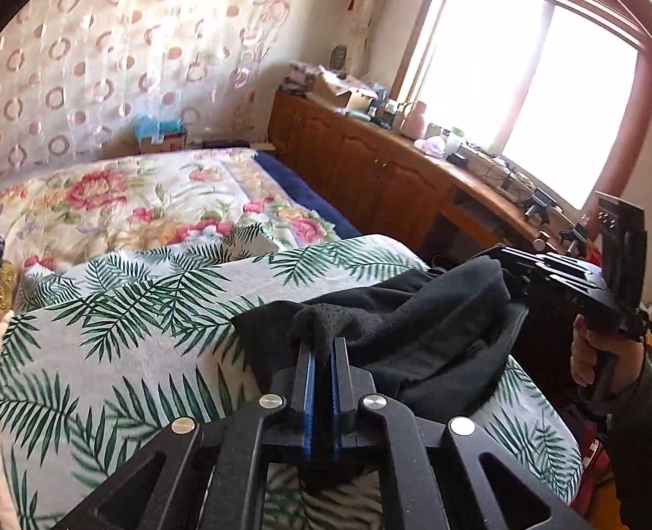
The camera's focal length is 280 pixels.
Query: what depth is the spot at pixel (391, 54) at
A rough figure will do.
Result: Approx. 1.4 m.
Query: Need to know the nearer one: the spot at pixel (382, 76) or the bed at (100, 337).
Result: The bed at (100, 337).
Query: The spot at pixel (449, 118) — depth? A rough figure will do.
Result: Approx. 1.4 m.
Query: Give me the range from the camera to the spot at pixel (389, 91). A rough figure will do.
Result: Approx. 1.5 m.
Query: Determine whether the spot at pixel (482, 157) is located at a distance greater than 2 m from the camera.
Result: No.
